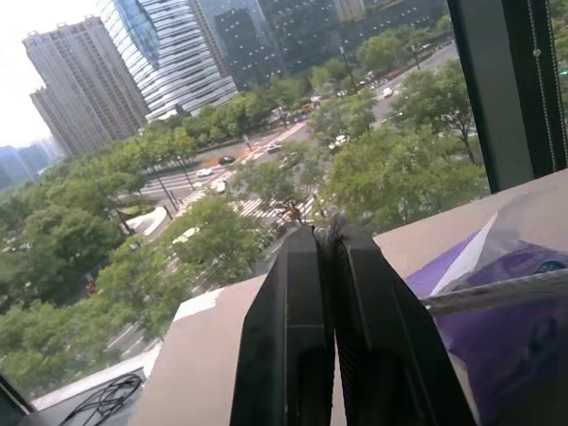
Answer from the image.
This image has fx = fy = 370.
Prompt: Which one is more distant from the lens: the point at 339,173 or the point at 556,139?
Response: the point at 339,173

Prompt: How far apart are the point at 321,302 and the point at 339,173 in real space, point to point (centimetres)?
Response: 92.3cm

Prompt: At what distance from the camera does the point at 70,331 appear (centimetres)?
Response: 106.1cm

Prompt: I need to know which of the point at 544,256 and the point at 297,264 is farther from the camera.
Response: the point at 544,256

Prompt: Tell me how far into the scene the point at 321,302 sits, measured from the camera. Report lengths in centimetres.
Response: 6.8cm

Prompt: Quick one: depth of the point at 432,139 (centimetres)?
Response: 96.2cm

